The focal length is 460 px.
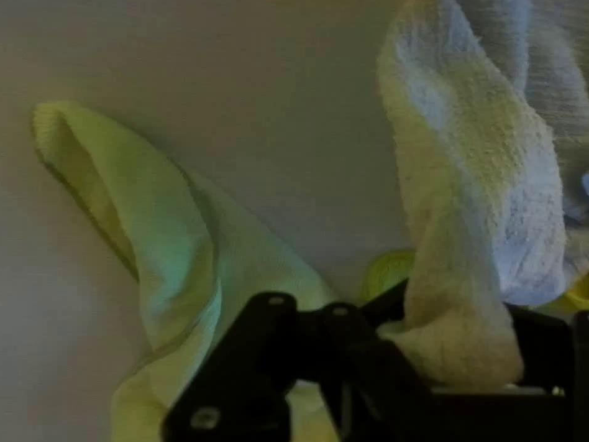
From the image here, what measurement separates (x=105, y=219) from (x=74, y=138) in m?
0.053

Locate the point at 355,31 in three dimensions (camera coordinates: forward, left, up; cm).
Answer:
(24.4, -3.3, 10.2)

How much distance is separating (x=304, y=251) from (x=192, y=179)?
8.8 centimetres

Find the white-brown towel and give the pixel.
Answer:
(516,158)

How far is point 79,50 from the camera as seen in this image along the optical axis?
0.262 m

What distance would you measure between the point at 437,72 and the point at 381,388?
4.32 inches

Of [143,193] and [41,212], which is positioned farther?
[41,212]

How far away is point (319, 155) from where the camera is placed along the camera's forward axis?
0.921ft

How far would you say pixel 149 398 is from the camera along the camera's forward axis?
13.98 inches

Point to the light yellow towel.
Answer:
(181, 290)

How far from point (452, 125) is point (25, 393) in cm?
41.7

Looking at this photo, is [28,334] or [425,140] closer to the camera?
[425,140]

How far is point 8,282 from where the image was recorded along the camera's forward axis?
346 mm

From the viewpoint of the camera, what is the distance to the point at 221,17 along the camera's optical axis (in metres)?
0.248

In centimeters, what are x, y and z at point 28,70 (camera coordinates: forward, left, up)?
(27.0, 14.7, 8.4)

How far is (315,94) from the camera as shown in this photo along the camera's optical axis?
26.3 centimetres

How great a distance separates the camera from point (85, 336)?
368mm

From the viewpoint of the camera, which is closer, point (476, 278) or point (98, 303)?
point (476, 278)

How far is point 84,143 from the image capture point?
26.5 cm
